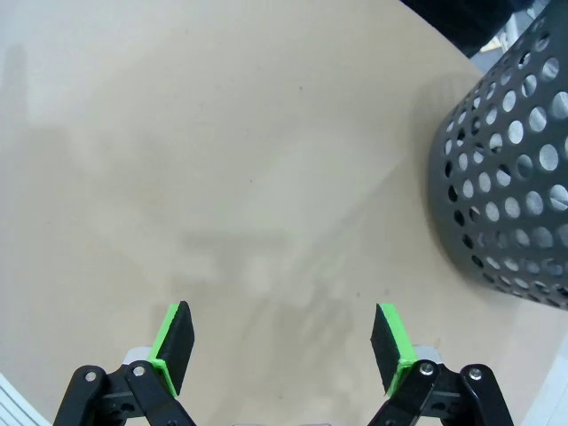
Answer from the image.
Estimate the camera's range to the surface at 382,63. 28.7 centimeters
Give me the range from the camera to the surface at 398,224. 26.7 centimeters
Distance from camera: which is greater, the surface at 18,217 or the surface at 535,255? The surface at 18,217
